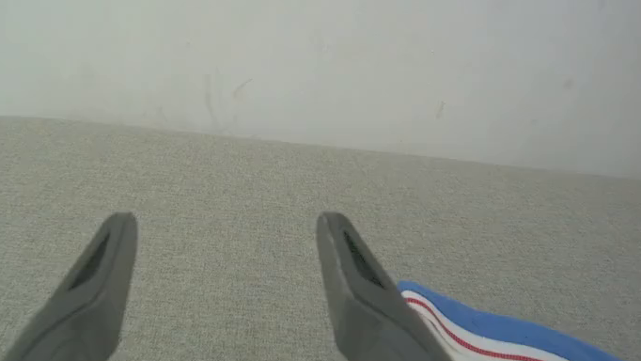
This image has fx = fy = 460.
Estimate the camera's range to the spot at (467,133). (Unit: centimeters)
57.9
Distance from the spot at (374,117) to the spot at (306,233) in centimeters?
29.4
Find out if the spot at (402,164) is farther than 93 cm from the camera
no
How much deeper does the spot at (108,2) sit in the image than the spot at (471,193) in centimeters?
8.2
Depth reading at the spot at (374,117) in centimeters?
56.1
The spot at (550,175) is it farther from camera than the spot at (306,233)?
yes
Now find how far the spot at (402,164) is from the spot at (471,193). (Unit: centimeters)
6.3
